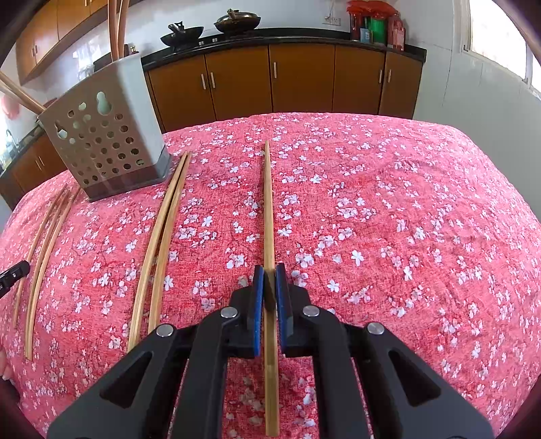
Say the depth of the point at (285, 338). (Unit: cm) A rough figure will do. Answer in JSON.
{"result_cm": 6}
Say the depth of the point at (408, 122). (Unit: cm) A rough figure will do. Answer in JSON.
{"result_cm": 31}
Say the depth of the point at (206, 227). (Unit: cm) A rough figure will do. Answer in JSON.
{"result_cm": 16}
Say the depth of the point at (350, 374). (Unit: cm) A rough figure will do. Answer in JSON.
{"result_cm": 4}
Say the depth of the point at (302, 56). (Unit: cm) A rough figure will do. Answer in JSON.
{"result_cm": 98}
